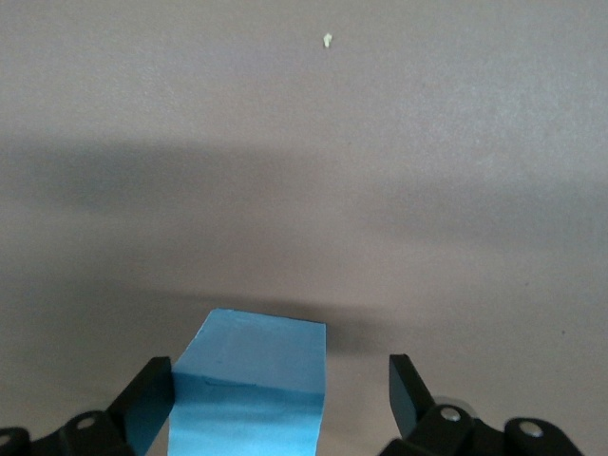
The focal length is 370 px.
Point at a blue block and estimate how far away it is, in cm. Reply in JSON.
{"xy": [250, 374], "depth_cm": 13.9}
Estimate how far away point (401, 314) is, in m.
0.192
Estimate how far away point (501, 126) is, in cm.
16.9
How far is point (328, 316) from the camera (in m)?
0.193
